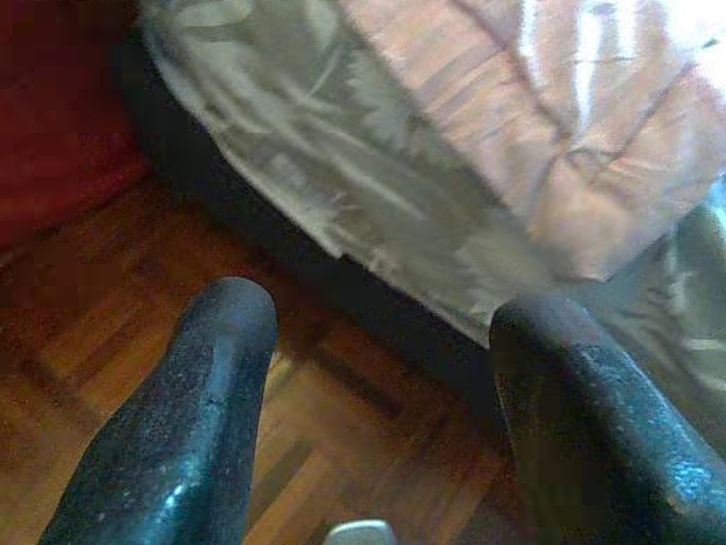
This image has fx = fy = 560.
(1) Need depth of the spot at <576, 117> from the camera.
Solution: Approximately 29.1cm.
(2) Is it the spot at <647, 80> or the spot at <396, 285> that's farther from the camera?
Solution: The spot at <396, 285>.
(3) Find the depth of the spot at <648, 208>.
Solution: 27.7cm from the camera.
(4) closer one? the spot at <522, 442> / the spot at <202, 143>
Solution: Should be the spot at <522, 442>.
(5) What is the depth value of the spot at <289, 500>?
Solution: Looks like 58.7cm.
